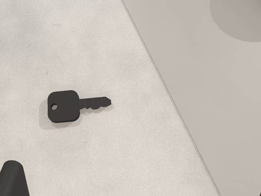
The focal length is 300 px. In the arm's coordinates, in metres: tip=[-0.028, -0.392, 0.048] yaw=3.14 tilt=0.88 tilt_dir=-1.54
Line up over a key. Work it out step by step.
Key: at (71, 105)
Where the gripper would land if it went straight down: (138, 187)
Gap right in the image: about -0.039 m
Gap up in the image: about 0.047 m
Image right, in the arm's axes = (cos(yaw), sin(yaw)) = (cos(3.14), sin(3.14)) = (-1.000, 0.002)
Image up, in the arm's axes = (-sin(yaw), cos(yaw)) = (-0.002, -1.000)
Move = gap right * image right + gap up * image up = -0.039 * (-1.000, 0.002) + 0.047 * (-0.002, -1.000) = (0.039, -0.047) m
Target = tip + move = (-0.028, -0.392) + (0.039, -0.047) = (0.011, -0.439) m
Distance to move = sqrt(0.039^2 + (-0.047)^2) = 0.061 m
Lined up to begin with (within 0.02 m)? 0.061 >= 0.02, so no
